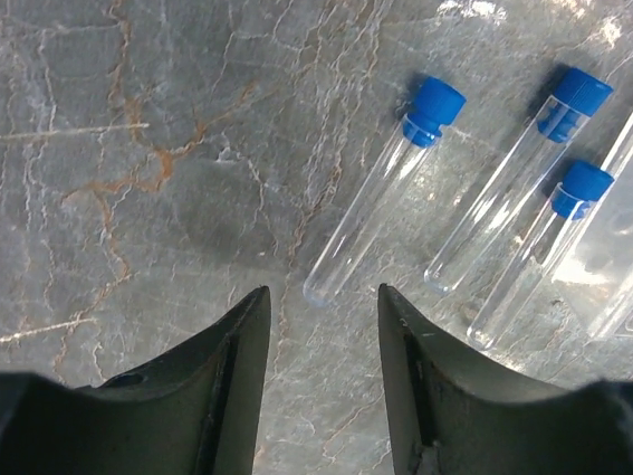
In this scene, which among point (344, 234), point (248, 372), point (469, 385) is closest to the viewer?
point (469, 385)

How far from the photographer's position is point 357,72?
0.402 ft

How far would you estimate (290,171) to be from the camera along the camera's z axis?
0.140 m

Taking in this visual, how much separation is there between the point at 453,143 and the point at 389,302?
54 mm

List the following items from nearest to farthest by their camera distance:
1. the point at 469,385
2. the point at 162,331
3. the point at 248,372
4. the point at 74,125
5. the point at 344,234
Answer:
the point at 469,385 → the point at 248,372 → the point at 74,125 → the point at 344,234 → the point at 162,331

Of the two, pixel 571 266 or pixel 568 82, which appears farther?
pixel 571 266

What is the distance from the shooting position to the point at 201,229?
153 millimetres

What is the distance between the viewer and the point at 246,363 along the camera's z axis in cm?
10.1

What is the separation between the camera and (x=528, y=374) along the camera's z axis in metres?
0.204

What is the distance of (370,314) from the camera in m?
0.178

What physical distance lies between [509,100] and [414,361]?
0.284 ft

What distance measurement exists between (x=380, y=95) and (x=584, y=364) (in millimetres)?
166

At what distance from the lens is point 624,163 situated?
0.138 metres

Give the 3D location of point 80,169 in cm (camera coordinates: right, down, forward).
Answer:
(-7.4, -2.1, 13.8)

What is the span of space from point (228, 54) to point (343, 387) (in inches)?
6.02

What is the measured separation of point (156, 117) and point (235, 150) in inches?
0.95

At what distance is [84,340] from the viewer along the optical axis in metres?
0.184

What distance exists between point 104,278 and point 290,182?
81 mm

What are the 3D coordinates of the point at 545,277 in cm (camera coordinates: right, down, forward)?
(9.0, 1.6, 16.8)

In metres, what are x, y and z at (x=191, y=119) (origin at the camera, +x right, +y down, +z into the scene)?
(-0.037, -0.035, 0.130)

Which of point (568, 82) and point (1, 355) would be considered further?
point (1, 355)

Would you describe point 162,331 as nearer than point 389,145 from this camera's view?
No

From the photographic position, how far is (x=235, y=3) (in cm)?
11.2
